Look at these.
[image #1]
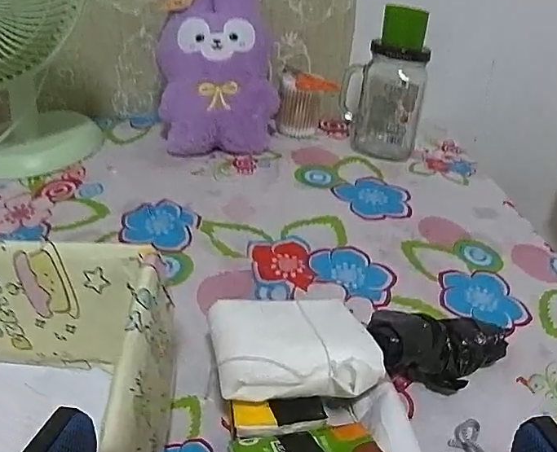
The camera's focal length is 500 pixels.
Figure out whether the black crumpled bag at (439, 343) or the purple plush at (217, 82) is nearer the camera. black crumpled bag
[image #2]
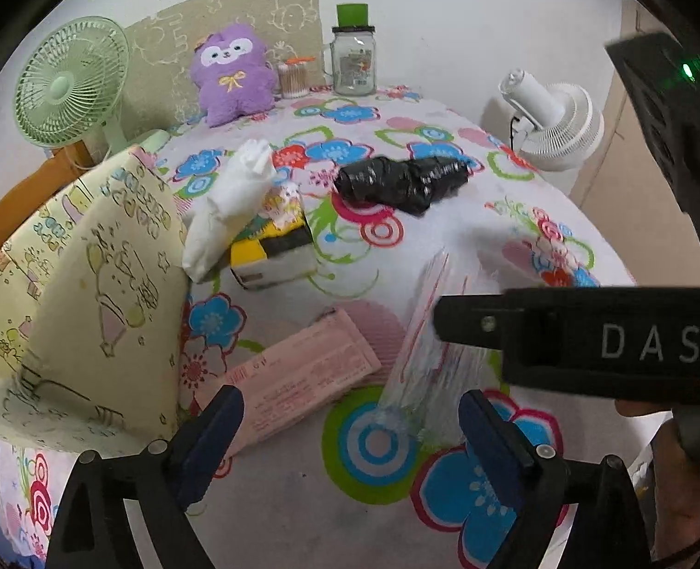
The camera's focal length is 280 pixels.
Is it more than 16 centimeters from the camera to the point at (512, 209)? Yes
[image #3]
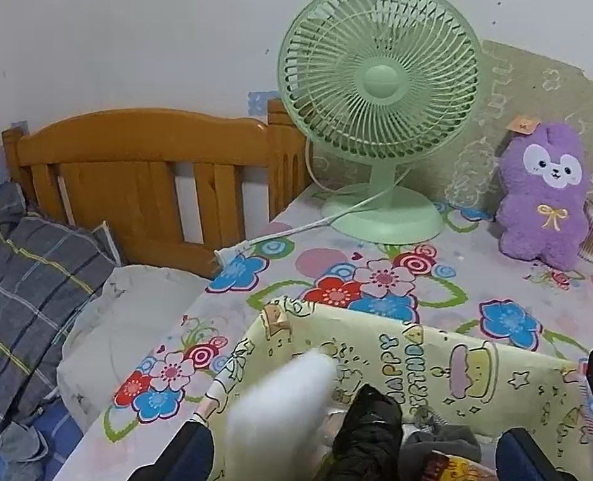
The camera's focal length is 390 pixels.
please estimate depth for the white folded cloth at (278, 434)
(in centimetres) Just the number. 16.2
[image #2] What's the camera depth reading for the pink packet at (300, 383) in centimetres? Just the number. 12.7
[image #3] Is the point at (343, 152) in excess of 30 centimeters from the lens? Yes
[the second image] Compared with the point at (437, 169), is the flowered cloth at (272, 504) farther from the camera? No
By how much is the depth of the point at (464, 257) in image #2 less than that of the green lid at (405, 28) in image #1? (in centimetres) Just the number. 35.0
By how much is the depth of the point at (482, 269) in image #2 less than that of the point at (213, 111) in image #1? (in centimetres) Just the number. 37.8
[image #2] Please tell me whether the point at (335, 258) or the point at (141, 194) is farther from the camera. point at (335, 258)
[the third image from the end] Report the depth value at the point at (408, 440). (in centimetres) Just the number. 24.6
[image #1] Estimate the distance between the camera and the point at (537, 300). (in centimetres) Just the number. 39.1
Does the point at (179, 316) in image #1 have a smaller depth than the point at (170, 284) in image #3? Yes
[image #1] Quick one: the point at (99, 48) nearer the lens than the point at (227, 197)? No
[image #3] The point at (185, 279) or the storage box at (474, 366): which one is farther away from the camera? point at (185, 279)
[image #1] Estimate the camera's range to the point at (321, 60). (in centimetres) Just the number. 67.6
